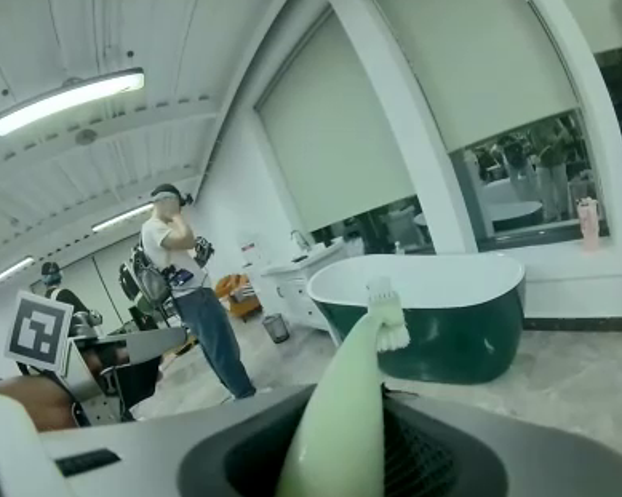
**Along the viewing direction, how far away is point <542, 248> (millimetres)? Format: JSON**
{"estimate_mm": 1015}

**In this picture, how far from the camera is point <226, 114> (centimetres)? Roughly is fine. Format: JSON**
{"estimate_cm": 278}

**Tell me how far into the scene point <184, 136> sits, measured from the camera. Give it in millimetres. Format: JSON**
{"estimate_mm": 3218}

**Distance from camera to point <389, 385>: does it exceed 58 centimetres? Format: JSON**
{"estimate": true}

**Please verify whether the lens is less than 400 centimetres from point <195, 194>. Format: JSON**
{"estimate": false}

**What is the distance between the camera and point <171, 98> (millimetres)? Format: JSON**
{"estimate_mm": 2279}

